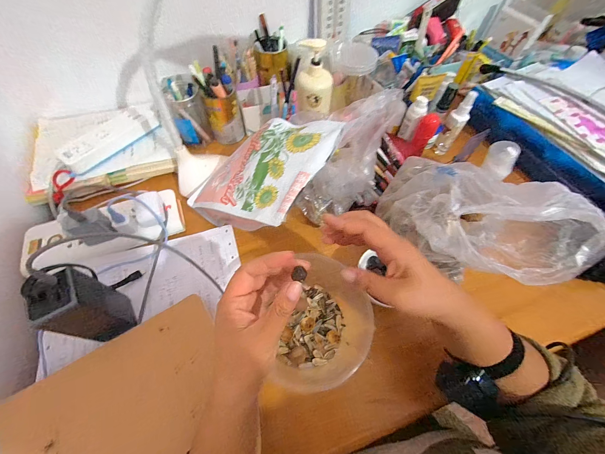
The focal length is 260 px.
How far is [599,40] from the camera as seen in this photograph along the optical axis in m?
0.873

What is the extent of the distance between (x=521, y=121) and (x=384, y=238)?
53.7cm

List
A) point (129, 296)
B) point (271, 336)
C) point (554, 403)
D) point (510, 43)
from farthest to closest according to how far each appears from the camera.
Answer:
point (510, 43)
point (129, 296)
point (554, 403)
point (271, 336)

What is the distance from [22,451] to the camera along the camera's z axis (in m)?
0.291

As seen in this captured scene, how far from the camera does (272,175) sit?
350 mm

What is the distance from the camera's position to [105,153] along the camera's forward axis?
0.505m

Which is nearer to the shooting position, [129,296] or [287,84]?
[129,296]

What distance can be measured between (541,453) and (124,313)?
1.685 ft

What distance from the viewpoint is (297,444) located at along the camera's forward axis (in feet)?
1.069

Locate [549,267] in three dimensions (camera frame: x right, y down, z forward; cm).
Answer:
(30.4, 5.0, 31.4)

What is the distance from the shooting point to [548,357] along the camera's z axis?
28.9 centimetres

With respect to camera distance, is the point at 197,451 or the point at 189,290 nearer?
the point at 197,451

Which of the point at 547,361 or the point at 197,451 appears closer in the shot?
the point at 197,451

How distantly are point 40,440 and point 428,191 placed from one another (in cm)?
56.9

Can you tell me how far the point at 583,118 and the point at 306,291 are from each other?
26.47 inches

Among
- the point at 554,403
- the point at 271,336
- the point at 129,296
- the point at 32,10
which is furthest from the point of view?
the point at 32,10

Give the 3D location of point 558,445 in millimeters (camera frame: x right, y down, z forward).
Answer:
(237, 202, 236)

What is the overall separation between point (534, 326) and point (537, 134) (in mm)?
386

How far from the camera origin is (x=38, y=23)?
49.3cm

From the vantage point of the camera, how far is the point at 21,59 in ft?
1.608

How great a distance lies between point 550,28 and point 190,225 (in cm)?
119.5

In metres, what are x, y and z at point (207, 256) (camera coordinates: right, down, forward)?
(-0.170, 0.053, 0.456)

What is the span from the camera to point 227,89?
1.706ft
